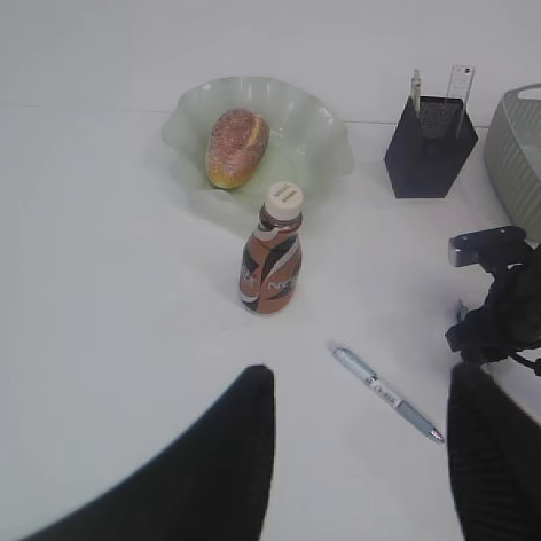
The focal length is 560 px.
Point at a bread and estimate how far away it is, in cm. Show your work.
Position in the image: (238, 140)
Endpoints: (216, 186), (251, 114)
Size in pixels = √((251 - 216)² + (186 - 114)²) = 80 px
Actual size ≈ 9.5 cm
Distance = focal length · actual size / size in pixels = 560 · 9.5 / 80 = 66.5 cm
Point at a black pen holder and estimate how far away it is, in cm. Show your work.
Position in the image: (432, 143)
Endpoints: (410, 198), (451, 98)
Size in pixels = √((451 - 410)² + (198 - 98)²) = 108 px
Actual size ≈ 13.1 cm
Distance = focal length · actual size / size in pixels = 560 · 13.1 / 108 = 67.9 cm
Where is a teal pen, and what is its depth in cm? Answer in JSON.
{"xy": [345, 355], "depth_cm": 57.7}
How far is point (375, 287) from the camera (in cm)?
64.1
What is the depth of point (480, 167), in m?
0.794
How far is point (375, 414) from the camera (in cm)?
55.6
